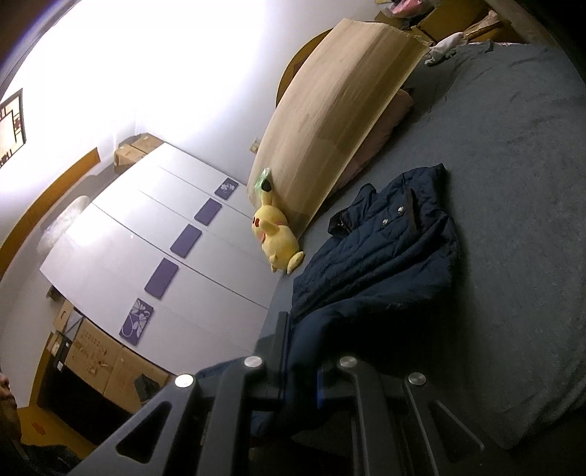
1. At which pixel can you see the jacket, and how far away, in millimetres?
<381, 256>, 335 mm
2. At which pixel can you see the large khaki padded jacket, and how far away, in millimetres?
large khaki padded jacket not visible
